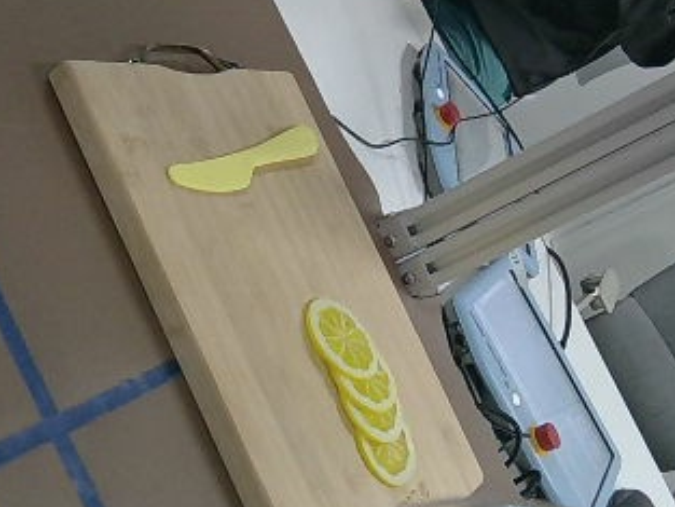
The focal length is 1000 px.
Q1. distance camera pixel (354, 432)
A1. It's about 597 mm away.

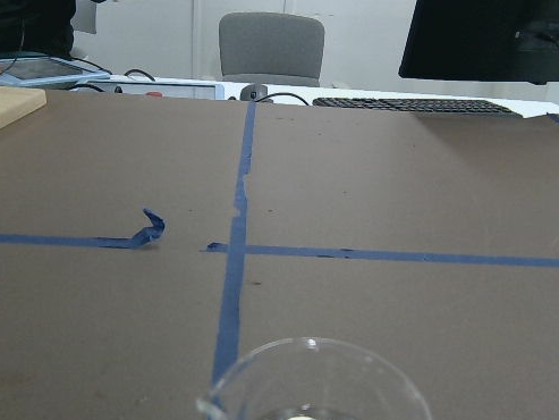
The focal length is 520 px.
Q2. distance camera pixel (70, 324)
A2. It's about 240 mm away.

